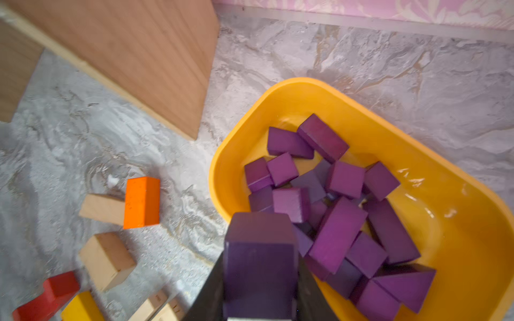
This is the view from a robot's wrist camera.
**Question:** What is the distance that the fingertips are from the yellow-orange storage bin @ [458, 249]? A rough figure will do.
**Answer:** around 21 centimetres

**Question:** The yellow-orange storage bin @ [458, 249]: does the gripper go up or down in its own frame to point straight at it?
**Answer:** down

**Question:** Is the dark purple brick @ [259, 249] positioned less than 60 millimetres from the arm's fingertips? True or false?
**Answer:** true

